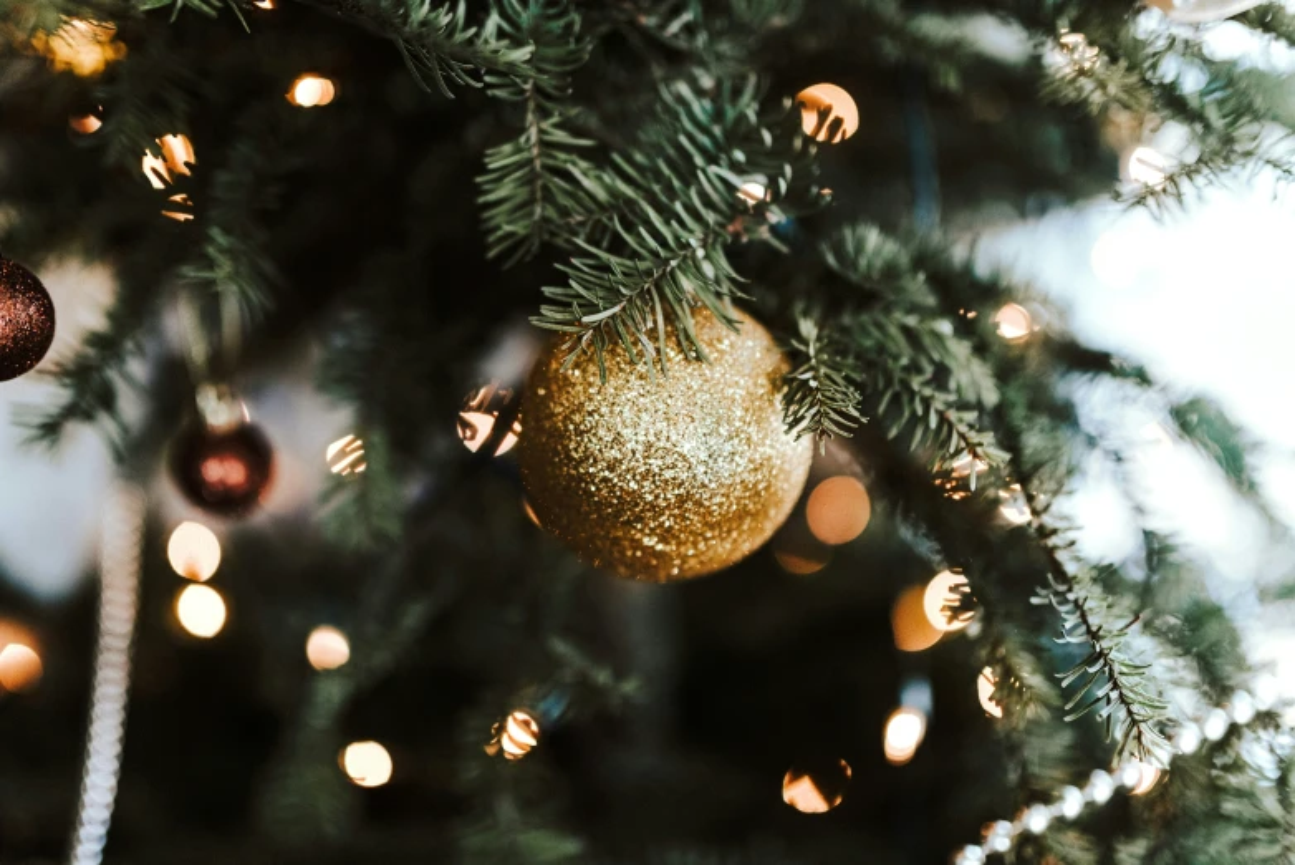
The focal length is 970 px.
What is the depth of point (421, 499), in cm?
40.4
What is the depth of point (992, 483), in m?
0.259
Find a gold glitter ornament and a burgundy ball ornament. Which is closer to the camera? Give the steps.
Gold glitter ornament: pixel (664, 453), depth ≈ 23.8 cm
Burgundy ball ornament: pixel (222, 458), depth ≈ 35.0 cm
Comparison: 23.8 < 35.0
Closer: gold glitter ornament
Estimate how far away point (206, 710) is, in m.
0.501
